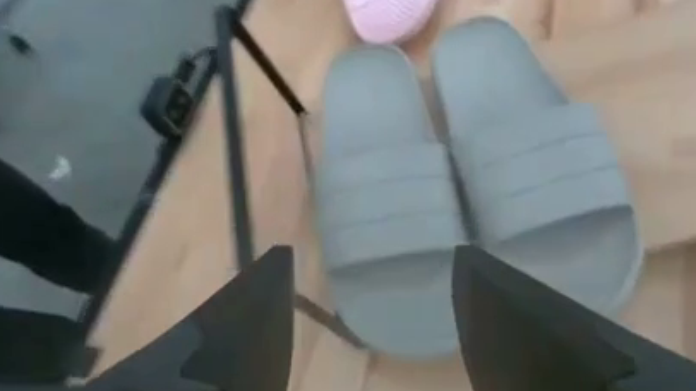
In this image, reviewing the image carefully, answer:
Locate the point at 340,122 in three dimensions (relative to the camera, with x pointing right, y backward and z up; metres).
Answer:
(-0.007, -0.439, 0.058)

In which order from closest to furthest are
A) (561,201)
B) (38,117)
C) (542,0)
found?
(561,201) → (542,0) → (38,117)

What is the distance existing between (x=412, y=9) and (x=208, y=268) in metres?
0.309

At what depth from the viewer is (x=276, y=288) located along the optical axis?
86 millimetres

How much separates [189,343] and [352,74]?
0.413 metres

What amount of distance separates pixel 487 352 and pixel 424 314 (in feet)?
0.870

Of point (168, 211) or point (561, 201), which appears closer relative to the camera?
point (561, 201)

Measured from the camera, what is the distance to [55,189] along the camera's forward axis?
5.727ft

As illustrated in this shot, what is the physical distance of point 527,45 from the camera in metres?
0.442

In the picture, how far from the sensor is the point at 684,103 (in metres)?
0.418

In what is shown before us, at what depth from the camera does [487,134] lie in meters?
0.366

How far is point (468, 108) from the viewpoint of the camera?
1.384 ft

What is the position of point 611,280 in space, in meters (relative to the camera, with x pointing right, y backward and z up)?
(0.158, -0.343, -0.051)

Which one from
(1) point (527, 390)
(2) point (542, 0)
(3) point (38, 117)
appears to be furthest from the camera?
(3) point (38, 117)

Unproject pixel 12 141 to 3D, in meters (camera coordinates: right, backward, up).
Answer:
(-1.180, -1.896, 0.190)

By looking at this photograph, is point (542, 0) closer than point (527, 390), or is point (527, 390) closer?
point (527, 390)

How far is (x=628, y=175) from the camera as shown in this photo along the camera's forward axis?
401mm

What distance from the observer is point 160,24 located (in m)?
2.026

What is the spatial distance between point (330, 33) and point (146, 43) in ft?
5.306

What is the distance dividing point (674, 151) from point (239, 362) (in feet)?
1.381

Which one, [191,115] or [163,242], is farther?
[191,115]

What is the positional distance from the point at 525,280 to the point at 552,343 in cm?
2.0

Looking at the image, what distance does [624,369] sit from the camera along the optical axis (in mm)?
63
